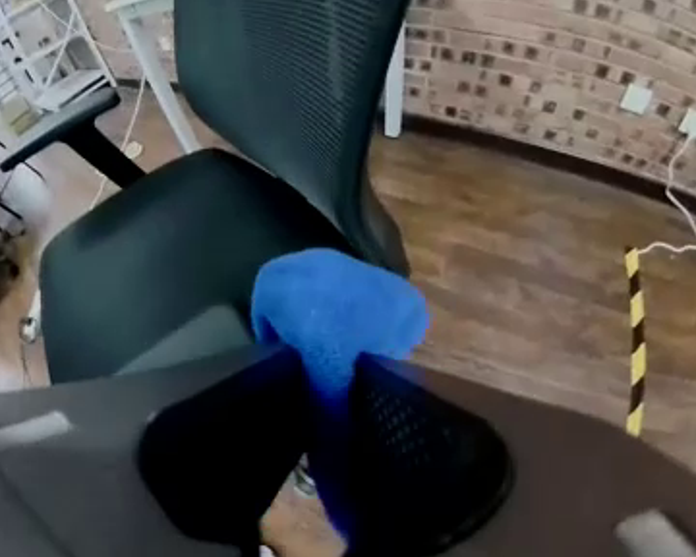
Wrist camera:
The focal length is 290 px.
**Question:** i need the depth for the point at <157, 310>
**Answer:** Somewhere near 13.8 inches.

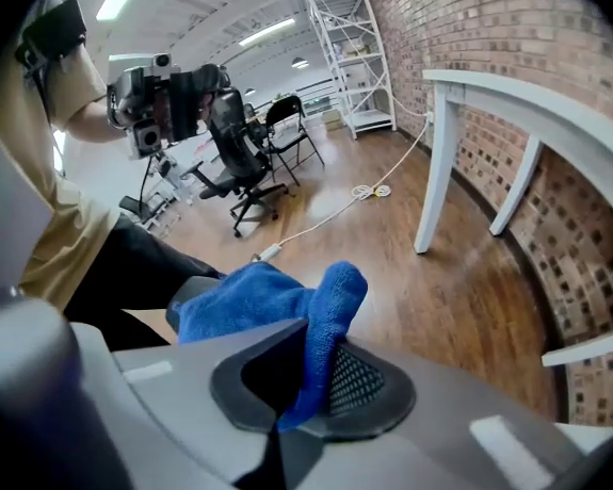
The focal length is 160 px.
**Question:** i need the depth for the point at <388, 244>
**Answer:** Somewhere near 32.9 inches.

